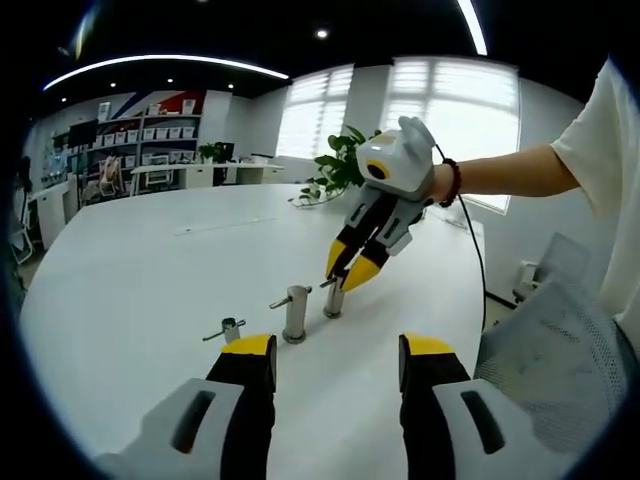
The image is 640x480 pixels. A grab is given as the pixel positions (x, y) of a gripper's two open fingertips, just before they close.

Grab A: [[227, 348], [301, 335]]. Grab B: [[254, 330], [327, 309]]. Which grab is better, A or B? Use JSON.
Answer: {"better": "B", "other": "misses"}

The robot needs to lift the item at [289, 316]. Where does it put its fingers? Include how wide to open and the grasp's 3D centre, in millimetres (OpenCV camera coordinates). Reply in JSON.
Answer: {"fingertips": [[262, 315], [318, 313]], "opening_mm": 59, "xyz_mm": [-44, 72, 204]}

